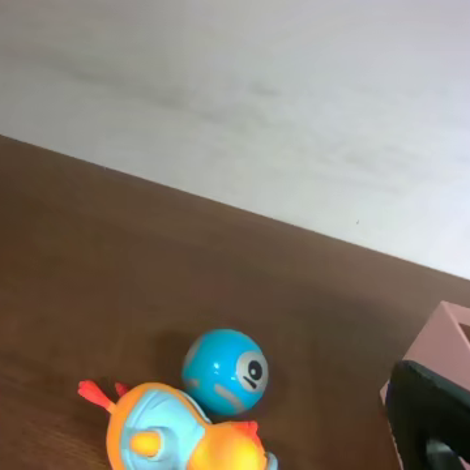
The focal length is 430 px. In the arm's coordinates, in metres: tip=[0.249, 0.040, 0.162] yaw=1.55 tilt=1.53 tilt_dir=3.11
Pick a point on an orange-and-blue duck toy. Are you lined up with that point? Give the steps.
Orange-and-blue duck toy: pixel (165, 438)
Where the gripper would land if it went straight down: below the picture
Gap right in the picture ≈ 0.017 m
Gap up in the picture ≈ 0.075 m
Picture right, in the arm's axes = (cos(yaw), sin(yaw)) = (cos(1.55), sin(1.55)) = (0.021, 1.000)
Picture up, in the arm's axes = (-sin(yaw), cos(yaw)) = (-1.000, 0.021)
Move = gap right * picture right + gap up * picture up = 0.017 * (0.021, 1.000) + 0.075 * (-1.000, 0.021) = (-0.075, 0.019) m
New position = tip + move = (0.249, 0.040) + (-0.075, 0.019) = (0.174, 0.059) m
Length of the move = sqrt((-0.075)^2 + 0.019^2) = 0.077 m
Lined up (within 0.02 m)? 0.077 >= 0.02, so no
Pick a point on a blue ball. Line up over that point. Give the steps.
Blue ball: pixel (225, 364)
Where the gripper would land if it went straight down: below the picture
Gap right in the picture ≈ 0.052 m
Gap up in the picture ≈ 0.131 m
Picture right, in the arm's axes = (cos(yaw), sin(yaw)) = (cos(1.55), sin(1.55)) = (0.021, 1.000)
Picture up, in the arm's axes = (-sin(yaw), cos(yaw)) = (-1.000, 0.021)
Move = gap right * picture right + gap up * picture up = 0.052 * (0.021, 1.000) + 0.131 * (-1.000, 0.021) = (-0.130, 0.055) m
New position = tip + move = (0.249, 0.040) + (-0.130, 0.055) = (0.119, 0.095) m
Length of the move = sqrt((-0.130)^2 + 0.055^2) = 0.141 m
Already lined up (within 0.02 m)? 0.141 >= 0.02, so no
